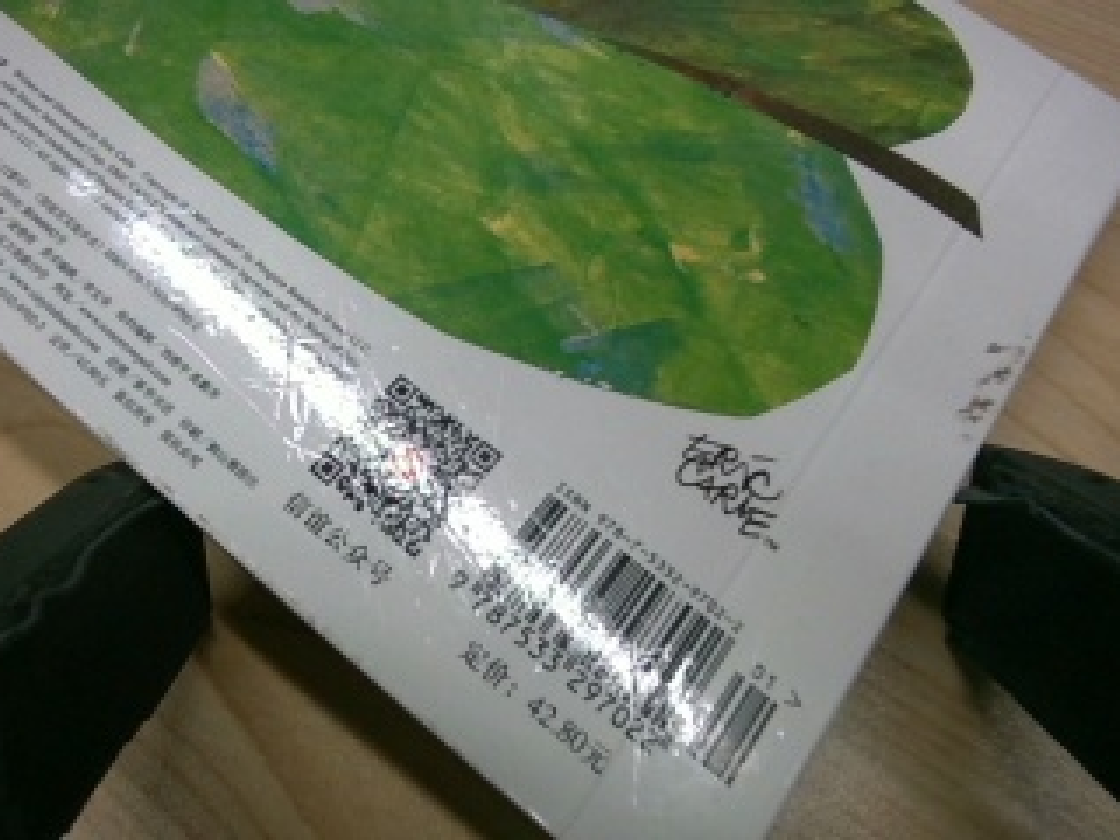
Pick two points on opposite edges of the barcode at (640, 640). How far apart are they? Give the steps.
True size ≈ 3.1 cm
Edges: (518, 541), (757, 735)
Apparent size = √((757 - 518)² + (735 - 541)²) = 308 px
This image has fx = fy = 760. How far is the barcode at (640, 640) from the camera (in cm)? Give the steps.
Distance = focal length × true size / apparent size = 760 × 3.1 / 308 = 7.6 cm
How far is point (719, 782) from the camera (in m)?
0.07
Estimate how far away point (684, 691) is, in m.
0.08
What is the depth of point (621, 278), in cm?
9.5
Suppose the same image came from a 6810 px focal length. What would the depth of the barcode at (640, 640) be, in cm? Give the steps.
Distance = focal length × true size / apparent size = 6810 × 3.1 / 308 = 68.5 cm
